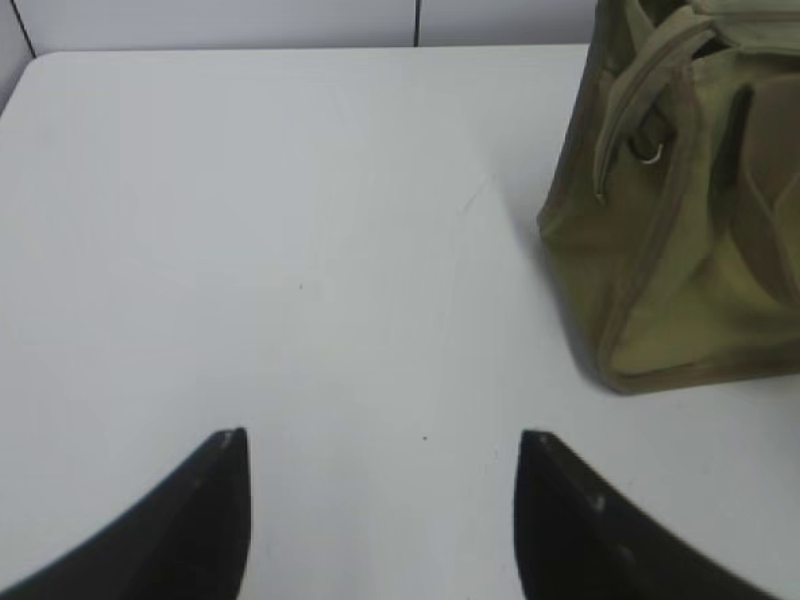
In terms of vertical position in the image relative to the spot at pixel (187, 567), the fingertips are further up.
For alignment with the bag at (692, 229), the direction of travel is right.
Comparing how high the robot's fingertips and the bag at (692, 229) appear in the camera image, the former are lower.
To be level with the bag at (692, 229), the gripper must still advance 0.226 meters.
